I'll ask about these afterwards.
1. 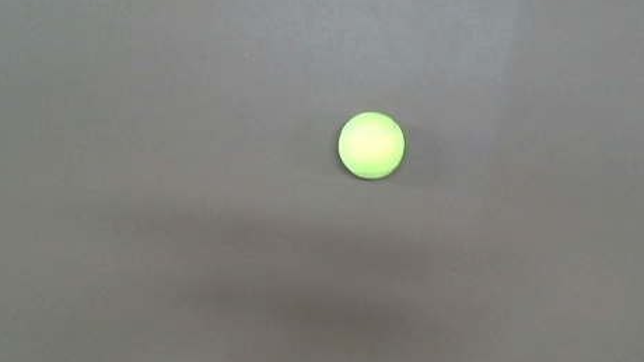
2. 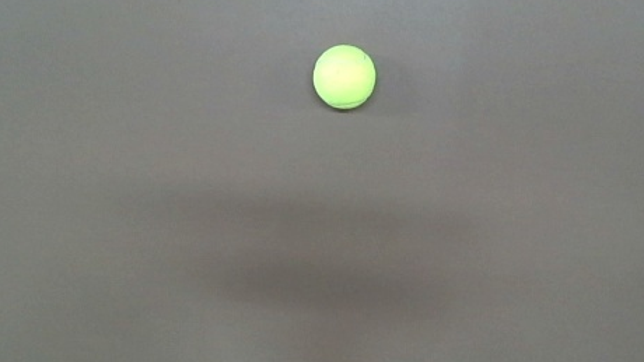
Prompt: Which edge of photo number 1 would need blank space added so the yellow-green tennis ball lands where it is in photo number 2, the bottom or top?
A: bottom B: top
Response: A: bottom

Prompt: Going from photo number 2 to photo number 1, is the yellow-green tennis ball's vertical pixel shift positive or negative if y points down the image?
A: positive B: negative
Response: A: positive

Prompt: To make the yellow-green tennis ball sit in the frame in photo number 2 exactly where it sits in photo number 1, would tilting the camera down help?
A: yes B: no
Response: B: no

